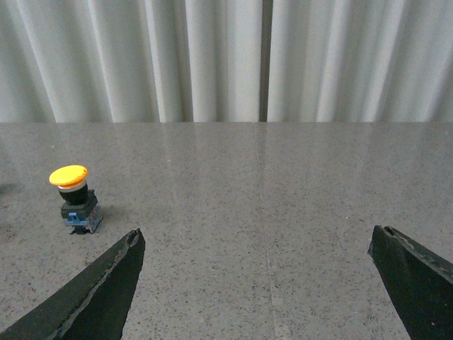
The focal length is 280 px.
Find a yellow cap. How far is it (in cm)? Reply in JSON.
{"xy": [69, 176], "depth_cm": 30.6}
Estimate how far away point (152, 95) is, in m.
0.685
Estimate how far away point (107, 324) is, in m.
0.076
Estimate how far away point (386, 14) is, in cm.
56.3
